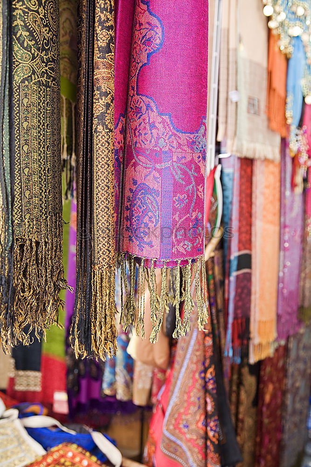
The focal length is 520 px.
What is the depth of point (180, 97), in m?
0.951
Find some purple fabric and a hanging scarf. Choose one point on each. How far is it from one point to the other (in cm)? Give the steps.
Purple fabric: at (288, 250), depth: about 184.9 cm
Hanging scarf: at (265, 258), depth: about 168.9 cm
Gap in the image plane: about 12.0 cm
Depth gap = 184.9 - 168.9 = 16.0 cm
Total distance = sqrt(gap in the image plane^2 + depth gap^2) = sqrt(12.0^2 + 16.0^2) = 20.0 cm
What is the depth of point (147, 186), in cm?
96.1
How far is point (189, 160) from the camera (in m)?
0.961
